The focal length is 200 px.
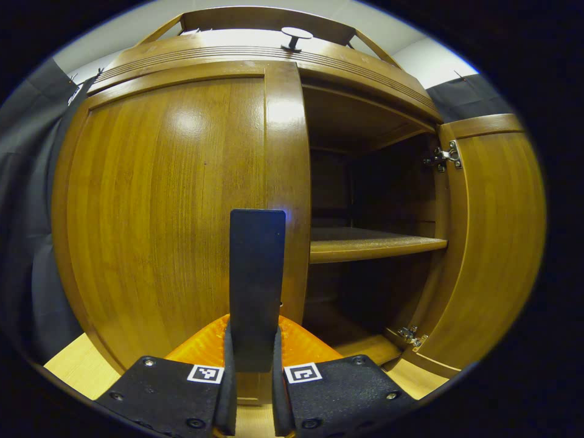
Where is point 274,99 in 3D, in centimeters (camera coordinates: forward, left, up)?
(13.6, 0.9, 11.5)

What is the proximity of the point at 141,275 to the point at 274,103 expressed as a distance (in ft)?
0.700

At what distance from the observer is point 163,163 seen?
5.33 inches

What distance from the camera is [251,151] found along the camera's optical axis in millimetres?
152

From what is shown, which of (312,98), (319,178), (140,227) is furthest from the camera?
(319,178)

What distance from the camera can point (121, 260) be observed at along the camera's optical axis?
0.418ft

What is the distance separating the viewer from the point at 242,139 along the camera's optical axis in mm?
149

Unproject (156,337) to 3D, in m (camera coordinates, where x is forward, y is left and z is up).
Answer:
(0.137, 0.140, -0.152)

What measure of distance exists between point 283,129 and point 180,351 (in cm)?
18.4

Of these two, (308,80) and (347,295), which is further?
(347,295)

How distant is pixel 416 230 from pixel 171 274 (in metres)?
0.386

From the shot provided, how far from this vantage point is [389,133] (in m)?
0.311

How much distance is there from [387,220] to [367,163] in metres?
0.174

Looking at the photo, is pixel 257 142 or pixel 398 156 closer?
pixel 257 142

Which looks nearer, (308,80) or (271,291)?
(271,291)

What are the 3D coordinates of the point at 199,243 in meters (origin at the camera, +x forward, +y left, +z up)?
(0.146, 0.076, -0.023)

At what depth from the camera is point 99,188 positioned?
118mm

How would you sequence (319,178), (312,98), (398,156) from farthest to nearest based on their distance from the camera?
(319,178) > (398,156) > (312,98)

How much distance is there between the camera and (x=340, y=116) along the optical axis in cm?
26.8

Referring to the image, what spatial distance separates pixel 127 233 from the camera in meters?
0.129

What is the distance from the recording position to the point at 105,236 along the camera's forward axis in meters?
0.122

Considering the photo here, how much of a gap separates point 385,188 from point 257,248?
39.5 centimetres

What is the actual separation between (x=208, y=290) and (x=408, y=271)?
36.1cm
